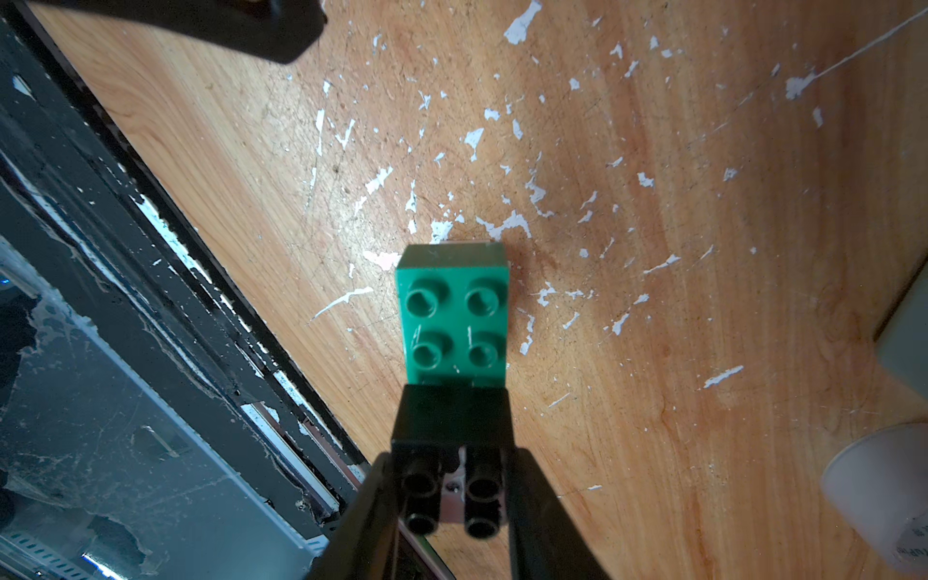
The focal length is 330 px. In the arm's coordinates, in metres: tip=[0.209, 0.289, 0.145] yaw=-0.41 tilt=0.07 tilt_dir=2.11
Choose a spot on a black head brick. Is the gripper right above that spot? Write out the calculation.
Black head brick: at (453, 426)
Where the gripper would land: (456, 468)
Gap right in the image ≈ -0.001 m
Gap up in the image ≈ 0.018 m
Image right, in the arm's axes = (cos(yaw), sin(yaw)) = (cos(-0.41), sin(-0.41)) = (0.917, -0.399)
Image up, in the arm's axes = (-sin(yaw), cos(yaw)) = (0.399, 0.917)
Move = gap right × image right + gap up × image up = -0.001 × (0.917, -0.399) + 0.018 × (0.399, 0.917) = (0.006, 0.017) m
Goal = tip + move = (0.209, 0.289) + (0.006, 0.017) = (0.215, 0.306) m
Length of the move = √(0.006² + 0.017²) = 0.018 m
Lined up (within 0.02 m)? 0.018 < 0.02, so yes
